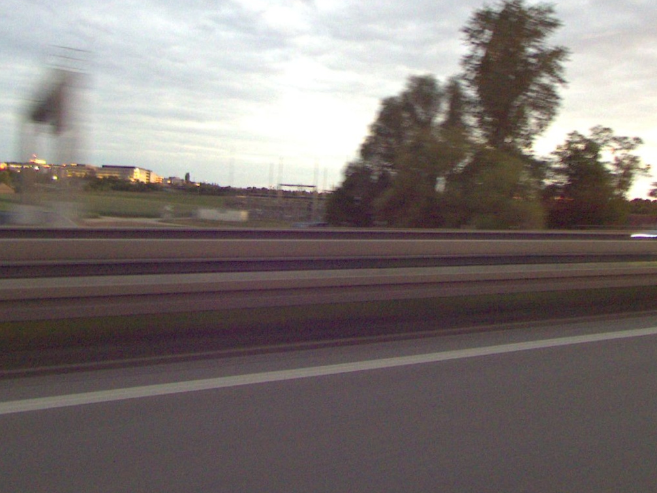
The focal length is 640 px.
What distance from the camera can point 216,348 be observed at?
6.76 meters

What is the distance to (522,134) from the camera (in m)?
80.3

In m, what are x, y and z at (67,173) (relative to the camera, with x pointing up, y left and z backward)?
(3.04, 11.29, -26.99)

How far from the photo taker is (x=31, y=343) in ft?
21.1

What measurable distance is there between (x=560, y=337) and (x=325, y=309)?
123 inches

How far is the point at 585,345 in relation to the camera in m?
8.14

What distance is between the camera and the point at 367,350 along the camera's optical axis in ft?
24.5

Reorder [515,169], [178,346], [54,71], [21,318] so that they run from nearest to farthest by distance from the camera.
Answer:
[21,318] → [178,346] → [54,71] → [515,169]

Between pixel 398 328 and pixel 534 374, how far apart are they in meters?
2.11

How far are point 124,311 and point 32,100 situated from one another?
118 feet

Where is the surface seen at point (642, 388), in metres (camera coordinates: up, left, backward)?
(-1.24, -2.86, -6.14)

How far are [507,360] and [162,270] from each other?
17.1ft

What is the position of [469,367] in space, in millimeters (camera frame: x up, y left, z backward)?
(-1190, -1442, -6796)

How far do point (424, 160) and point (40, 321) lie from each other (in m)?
73.6

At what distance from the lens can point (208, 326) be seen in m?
7.65

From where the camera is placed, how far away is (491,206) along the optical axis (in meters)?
70.5

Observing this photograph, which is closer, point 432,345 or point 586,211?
point 432,345

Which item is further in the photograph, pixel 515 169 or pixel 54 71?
pixel 515 169

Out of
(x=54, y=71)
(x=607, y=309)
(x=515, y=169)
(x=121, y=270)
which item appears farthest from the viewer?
(x=515, y=169)

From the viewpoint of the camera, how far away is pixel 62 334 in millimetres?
6704

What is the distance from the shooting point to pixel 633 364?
712cm

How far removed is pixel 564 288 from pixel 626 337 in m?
1.37

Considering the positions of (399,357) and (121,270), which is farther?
(121,270)
